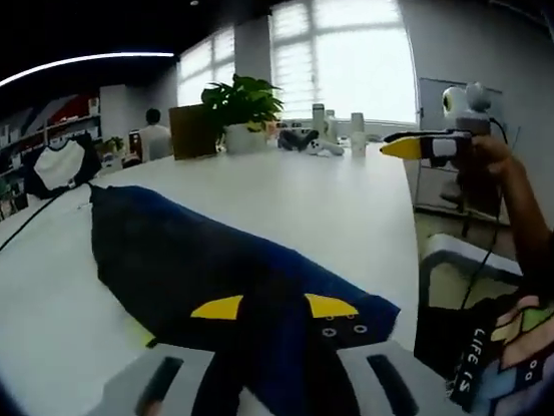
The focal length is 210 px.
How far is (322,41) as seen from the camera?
6.083ft

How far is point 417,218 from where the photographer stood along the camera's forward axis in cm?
171.6

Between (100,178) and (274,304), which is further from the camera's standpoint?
(100,178)

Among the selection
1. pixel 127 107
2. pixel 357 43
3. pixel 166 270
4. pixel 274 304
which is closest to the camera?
pixel 274 304

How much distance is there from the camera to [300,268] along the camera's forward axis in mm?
150

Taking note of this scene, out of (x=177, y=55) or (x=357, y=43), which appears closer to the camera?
(x=357, y=43)

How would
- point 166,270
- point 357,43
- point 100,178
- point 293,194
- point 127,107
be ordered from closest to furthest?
point 166,270 → point 293,194 → point 100,178 → point 357,43 → point 127,107

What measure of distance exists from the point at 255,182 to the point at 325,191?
0.463ft

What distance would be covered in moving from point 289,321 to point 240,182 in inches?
13.35

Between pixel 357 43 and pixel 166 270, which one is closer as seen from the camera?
pixel 166 270

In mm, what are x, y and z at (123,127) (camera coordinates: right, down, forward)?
(-3577, -1839, 3687)

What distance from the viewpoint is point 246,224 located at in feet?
0.783

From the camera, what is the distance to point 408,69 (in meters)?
1.485

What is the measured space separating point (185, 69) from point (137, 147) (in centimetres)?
212.3

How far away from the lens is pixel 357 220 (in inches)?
9.13

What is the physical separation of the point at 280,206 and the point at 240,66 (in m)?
3.049

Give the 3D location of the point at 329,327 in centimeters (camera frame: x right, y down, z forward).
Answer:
(2.1, 4.9, 7.5)

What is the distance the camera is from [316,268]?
0.150 metres

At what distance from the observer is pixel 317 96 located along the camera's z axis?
86.21 inches

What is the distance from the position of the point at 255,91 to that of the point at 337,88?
5.491ft

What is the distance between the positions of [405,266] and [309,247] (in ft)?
0.290

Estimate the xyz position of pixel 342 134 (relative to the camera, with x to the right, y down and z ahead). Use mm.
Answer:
(722, -806, 2158)

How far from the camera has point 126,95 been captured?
140.78 inches
